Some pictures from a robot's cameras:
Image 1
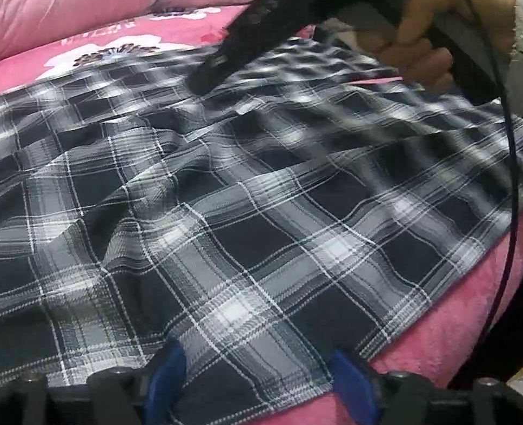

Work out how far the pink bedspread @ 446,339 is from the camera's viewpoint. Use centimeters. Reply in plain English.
18.9 centimeters or so.

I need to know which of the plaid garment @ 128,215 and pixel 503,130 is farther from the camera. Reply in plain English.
Pixel 503,130 is farther.

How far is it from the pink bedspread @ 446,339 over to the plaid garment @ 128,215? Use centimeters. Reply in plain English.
I'd say 18.1 centimeters.

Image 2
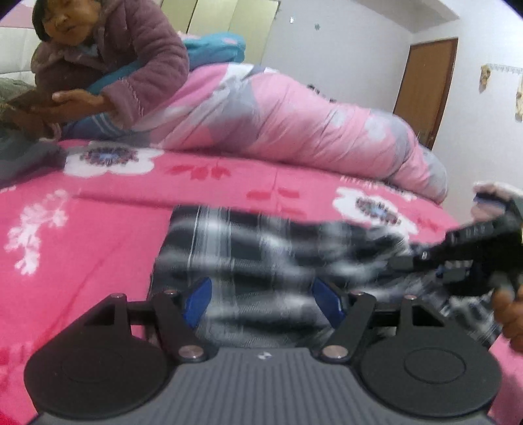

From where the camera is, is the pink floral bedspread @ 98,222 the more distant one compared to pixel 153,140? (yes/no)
no

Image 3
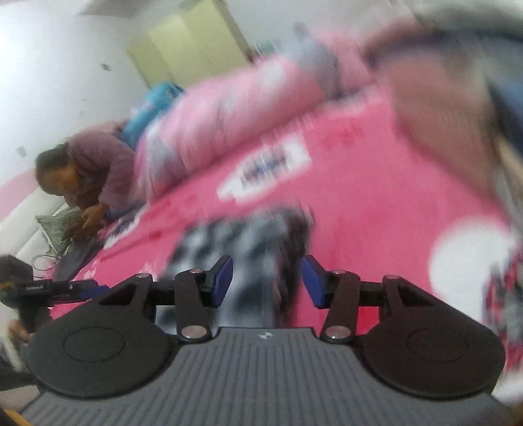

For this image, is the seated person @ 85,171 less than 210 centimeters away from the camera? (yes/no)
yes

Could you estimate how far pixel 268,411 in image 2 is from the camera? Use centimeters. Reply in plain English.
Around 4.1 centimeters.

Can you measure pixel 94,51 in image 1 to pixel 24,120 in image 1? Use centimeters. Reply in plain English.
About 27.6 centimeters.

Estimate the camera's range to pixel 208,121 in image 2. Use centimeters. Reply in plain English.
Maybe 53.7 centimeters.

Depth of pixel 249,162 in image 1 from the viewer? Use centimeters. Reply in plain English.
It's about 26.1 centimeters away.

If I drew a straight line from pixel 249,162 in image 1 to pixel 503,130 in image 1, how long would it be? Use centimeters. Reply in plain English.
The distance is about 29.8 centimeters.

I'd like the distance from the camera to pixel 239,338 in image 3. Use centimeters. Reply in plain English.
Its depth is about 5.6 centimeters.

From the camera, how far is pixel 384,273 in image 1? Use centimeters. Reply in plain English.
About 19.2 centimeters from the camera.

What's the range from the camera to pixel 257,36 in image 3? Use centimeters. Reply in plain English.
Maybe 212.9 centimeters.

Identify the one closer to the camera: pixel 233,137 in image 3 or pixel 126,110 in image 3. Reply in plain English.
pixel 233,137 in image 3

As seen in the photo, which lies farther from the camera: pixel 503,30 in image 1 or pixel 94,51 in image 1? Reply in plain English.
I think pixel 94,51 in image 1.

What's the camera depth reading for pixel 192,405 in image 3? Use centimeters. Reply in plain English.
Close to 3.4 centimeters.

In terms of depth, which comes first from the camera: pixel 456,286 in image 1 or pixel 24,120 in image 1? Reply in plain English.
It's pixel 456,286 in image 1.

